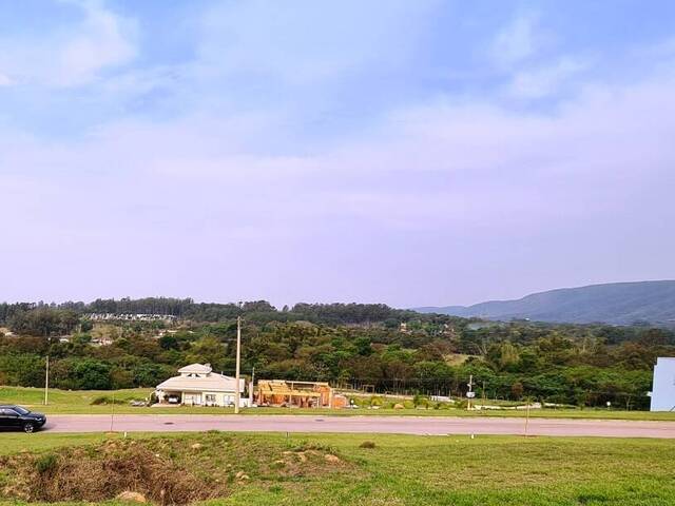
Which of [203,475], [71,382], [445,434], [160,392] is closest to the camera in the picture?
[203,475]

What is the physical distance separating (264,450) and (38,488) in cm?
453

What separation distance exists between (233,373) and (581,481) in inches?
2039

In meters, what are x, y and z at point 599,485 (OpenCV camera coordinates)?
(4.30, 3.81, 10.01)

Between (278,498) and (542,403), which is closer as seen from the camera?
(278,498)

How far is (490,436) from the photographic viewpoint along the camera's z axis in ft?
65.9

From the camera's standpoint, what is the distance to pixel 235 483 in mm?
11000

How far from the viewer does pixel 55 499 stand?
11.6 m

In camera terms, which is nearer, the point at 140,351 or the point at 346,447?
the point at 346,447

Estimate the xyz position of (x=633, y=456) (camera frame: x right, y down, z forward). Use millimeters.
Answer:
(6730, 4642, 13891)

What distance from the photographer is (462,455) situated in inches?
541

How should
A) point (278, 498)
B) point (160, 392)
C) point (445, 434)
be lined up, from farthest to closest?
1. point (160, 392)
2. point (445, 434)
3. point (278, 498)

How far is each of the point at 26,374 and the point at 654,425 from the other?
51450mm

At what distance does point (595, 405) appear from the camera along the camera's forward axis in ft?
153

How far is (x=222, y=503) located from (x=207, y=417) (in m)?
17.5

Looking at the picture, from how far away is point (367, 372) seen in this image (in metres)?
56.8

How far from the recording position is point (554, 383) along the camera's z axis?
4997cm

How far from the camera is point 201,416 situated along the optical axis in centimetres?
2583

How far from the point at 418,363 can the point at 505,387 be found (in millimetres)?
8629

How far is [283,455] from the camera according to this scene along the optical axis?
1289 centimetres

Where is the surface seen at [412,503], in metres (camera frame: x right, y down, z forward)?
(1.08, 3.58, 8.73)

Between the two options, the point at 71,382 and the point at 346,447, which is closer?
the point at 346,447

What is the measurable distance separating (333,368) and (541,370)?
64.3 feet
